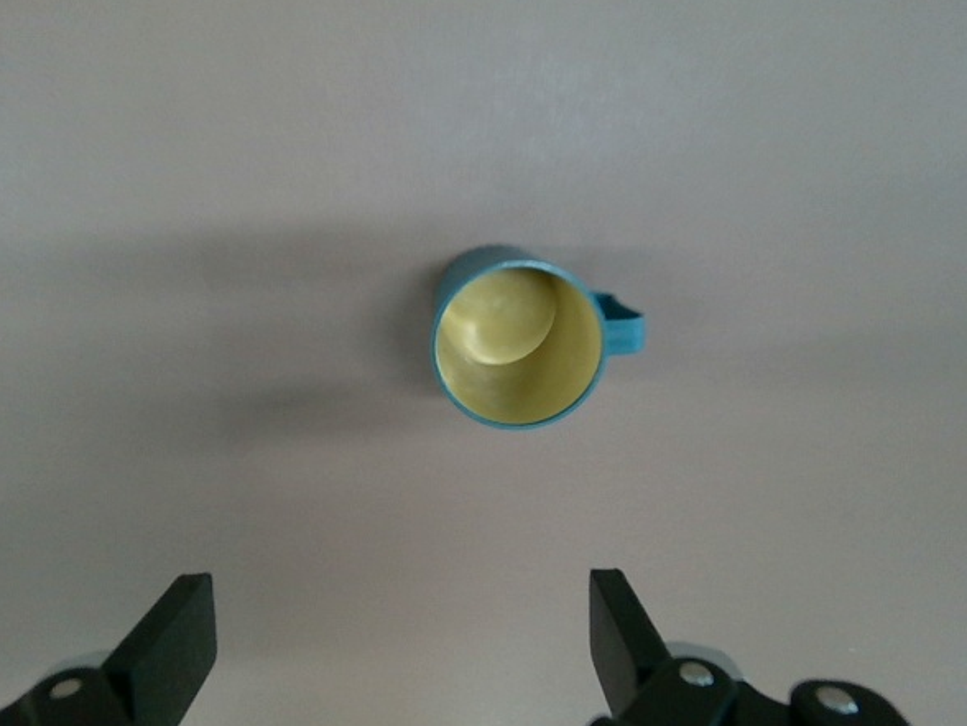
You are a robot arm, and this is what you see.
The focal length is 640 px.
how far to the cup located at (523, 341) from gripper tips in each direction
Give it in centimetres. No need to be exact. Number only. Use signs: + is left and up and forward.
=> -6, 4, 24
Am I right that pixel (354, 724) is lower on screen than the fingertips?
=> yes
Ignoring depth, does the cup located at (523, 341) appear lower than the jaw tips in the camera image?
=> no
